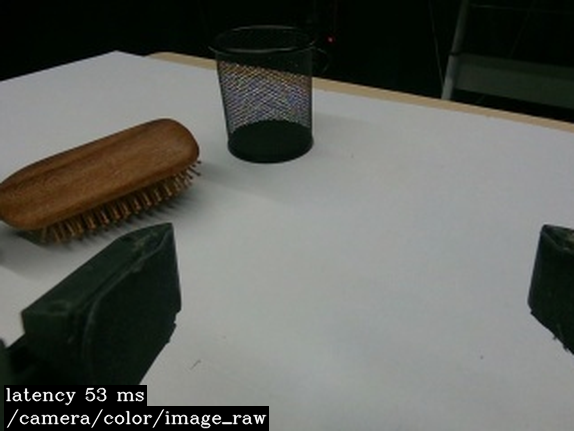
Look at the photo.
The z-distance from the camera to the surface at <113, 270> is 7 cm.
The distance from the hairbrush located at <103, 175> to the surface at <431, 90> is 191 cm.
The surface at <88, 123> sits 44 cm from the camera.
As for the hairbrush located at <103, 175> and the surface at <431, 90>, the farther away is the surface at <431, 90>.
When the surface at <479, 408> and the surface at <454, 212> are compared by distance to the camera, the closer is the surface at <479, 408>.
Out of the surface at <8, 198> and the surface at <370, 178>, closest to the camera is the surface at <8, 198>.
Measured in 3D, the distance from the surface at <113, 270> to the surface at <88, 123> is 43 cm.
